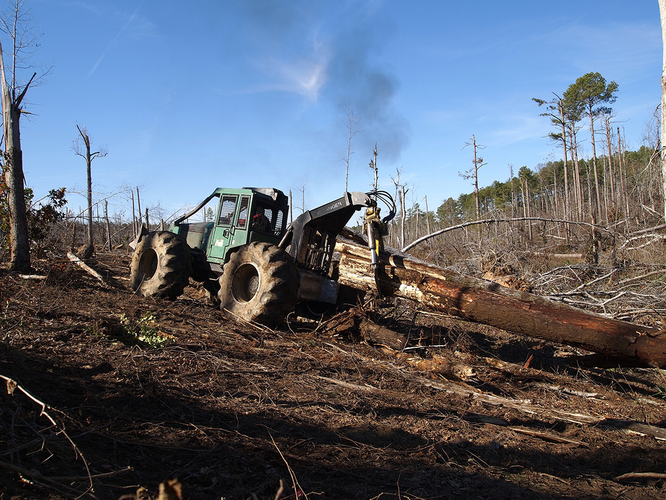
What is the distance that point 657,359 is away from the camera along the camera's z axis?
5180 millimetres

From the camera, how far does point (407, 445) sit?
3377 mm

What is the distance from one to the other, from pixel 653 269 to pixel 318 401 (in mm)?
8979

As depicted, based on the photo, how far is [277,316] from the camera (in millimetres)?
6875

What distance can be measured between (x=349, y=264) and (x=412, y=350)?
6.70ft

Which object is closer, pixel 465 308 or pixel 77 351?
pixel 77 351

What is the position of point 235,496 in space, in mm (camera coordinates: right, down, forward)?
(-535, 1346, 2297)

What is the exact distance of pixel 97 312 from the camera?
19.7ft

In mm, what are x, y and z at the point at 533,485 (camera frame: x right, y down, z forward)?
(1401, 1642, 2939)

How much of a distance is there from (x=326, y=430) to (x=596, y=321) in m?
3.99

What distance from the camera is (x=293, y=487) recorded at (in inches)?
93.5

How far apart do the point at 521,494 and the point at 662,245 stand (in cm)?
1123

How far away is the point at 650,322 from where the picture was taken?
7281 millimetres

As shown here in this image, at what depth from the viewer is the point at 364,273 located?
298 inches

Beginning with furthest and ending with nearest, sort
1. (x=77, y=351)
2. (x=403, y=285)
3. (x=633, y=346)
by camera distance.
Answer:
(x=403, y=285)
(x=633, y=346)
(x=77, y=351)

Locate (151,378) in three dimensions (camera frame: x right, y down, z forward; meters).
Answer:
(-1.68, 1.19, 3.91)

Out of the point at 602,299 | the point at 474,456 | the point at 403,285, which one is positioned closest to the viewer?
the point at 474,456

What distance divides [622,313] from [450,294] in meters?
3.42

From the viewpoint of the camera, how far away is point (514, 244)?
13.2 meters

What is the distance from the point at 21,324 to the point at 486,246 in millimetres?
10900

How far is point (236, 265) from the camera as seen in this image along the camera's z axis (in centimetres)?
746

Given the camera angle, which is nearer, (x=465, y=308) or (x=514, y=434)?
(x=514, y=434)

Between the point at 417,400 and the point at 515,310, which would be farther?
the point at 515,310
